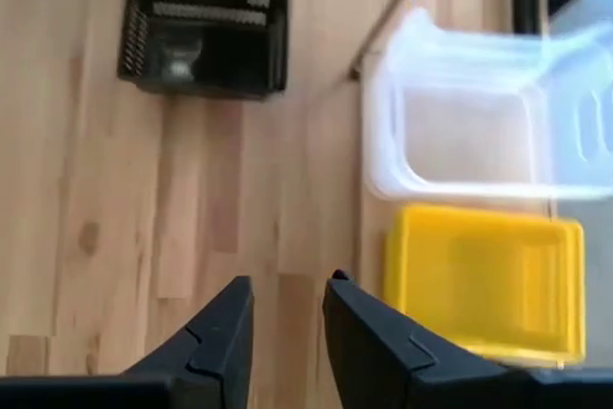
> tool tip to the black basket located at (202, 47), in tool frame
Roughly is fine. Write numbers in words.
Left by six centimetres / up by eight centimetres / forward by thirty-seven centimetres
> the depth at the yellow basket located at (486, 265)? Roughly is fine. Write numbers in words.
Forty centimetres
> Is the gripper more to the left than the yellow basket located at (486, 265) is? Reply YES or NO.
YES
